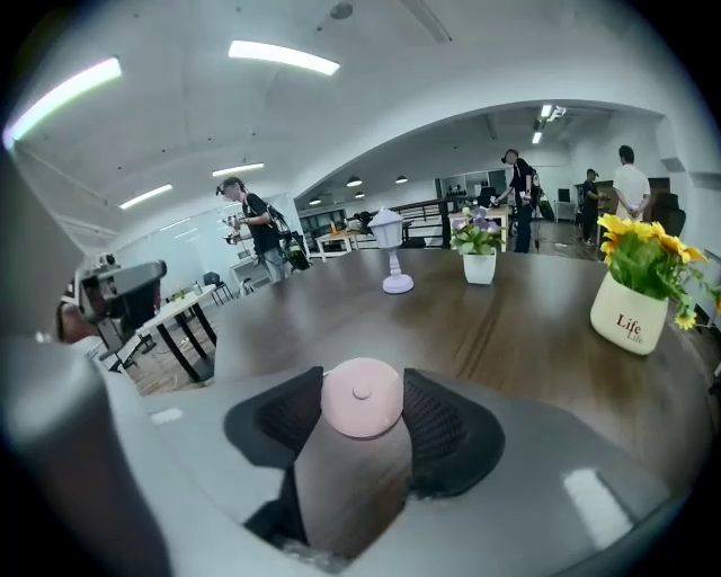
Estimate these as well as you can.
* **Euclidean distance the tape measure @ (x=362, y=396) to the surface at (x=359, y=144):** 3.87 m
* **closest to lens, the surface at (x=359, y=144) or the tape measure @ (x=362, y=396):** the tape measure @ (x=362, y=396)
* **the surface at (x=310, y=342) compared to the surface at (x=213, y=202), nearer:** the surface at (x=310, y=342)
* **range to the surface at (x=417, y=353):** 0.22 m
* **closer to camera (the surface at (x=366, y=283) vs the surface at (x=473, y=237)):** the surface at (x=473, y=237)
